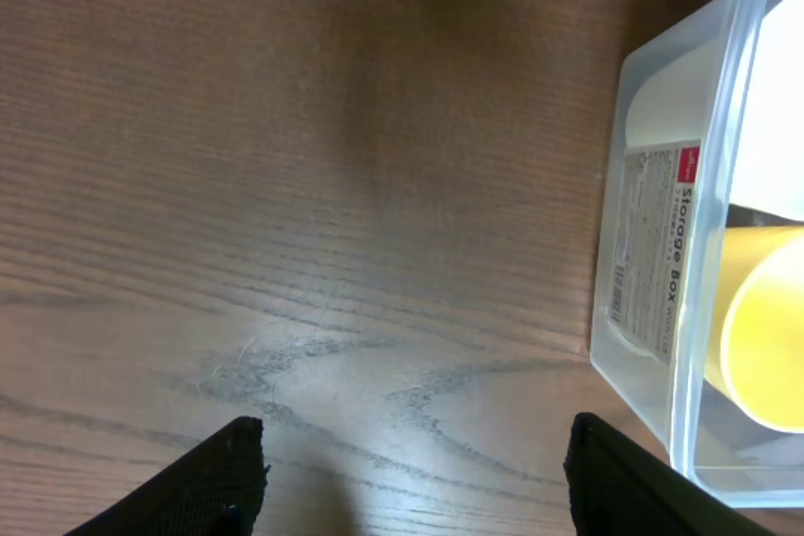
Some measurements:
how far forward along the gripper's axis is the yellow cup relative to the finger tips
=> Around 0.097 m to go.
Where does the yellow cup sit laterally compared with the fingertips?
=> Roughly 0.163 m to the right.
